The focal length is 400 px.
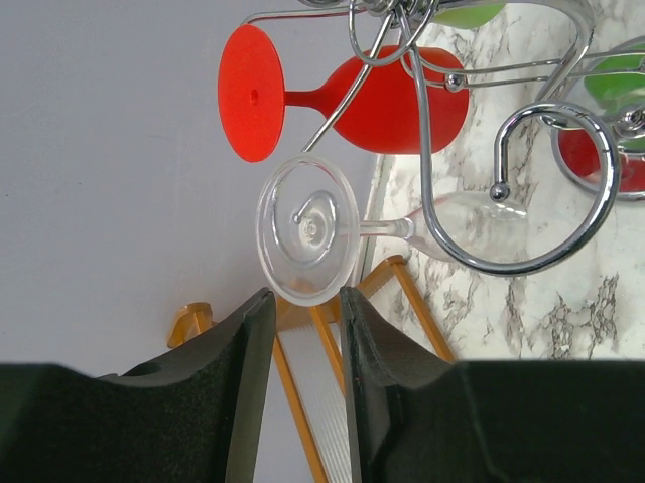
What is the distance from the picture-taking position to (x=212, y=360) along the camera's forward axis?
79mm

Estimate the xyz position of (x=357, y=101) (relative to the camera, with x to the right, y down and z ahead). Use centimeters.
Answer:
(2.1, -9.7, 26.2)

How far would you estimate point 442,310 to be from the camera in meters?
0.534

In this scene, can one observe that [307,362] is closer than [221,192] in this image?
No

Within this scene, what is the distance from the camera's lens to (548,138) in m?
0.418

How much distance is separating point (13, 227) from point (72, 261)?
0.209ft

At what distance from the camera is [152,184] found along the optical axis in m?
0.465

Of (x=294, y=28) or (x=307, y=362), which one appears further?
(x=307, y=362)

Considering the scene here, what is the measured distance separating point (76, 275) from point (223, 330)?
17.09 inches

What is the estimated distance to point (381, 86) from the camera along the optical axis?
0.873 feet

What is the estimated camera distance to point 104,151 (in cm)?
42.7

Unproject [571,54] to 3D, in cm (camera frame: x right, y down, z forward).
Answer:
(13.8, -10.8, 21.9)

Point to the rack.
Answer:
(544, 253)

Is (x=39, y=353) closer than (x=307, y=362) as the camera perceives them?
Yes

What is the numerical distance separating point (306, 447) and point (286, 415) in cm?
17.4

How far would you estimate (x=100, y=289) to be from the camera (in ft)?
1.527

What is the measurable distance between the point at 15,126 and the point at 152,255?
189mm

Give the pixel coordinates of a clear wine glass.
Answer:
(307, 229)

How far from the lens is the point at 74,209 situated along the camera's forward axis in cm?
42.7
